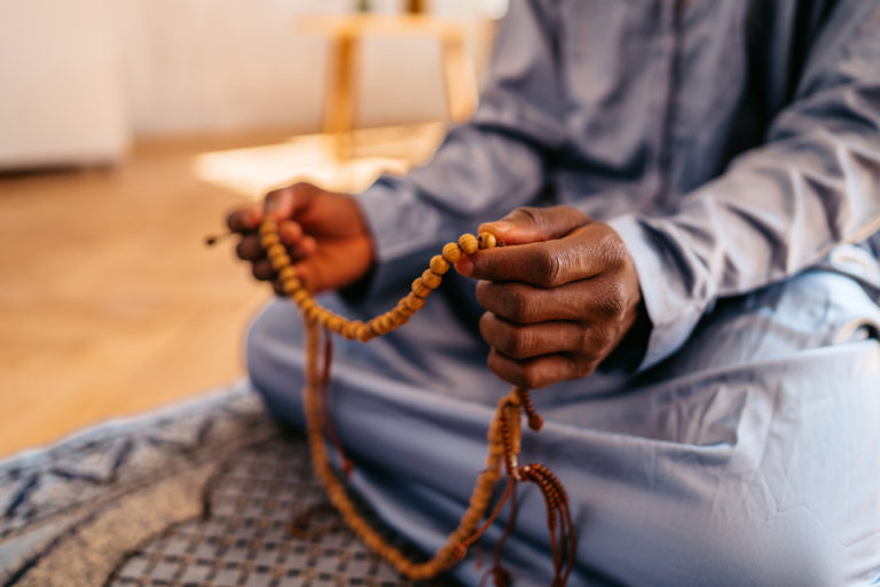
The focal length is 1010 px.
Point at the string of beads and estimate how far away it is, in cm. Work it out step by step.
Location: (496, 431)
Edges: (266, 218), (555, 582)
Size in pixels = sqrt((555 - 266)^2 + (582 - 218)^2) = 465 px
Actual size ≈ 27.8 cm
Distance = focal length * actual size / size in pixels = 1010 * 27.8 / 465 = 60.4 cm
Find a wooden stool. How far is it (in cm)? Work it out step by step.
Location: (350, 60)
Edges: (329, 69), (469, 57)
Size in pixels = sqrt((469 - 329)^2 + (69 - 57)^2) = 141 px
Actual size ≈ 29.9 cm
Distance = focal length * actual size / size in pixels = 1010 * 29.9 / 141 = 214.2 cm
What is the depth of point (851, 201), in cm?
59.6
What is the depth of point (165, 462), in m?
0.805
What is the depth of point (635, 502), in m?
0.565
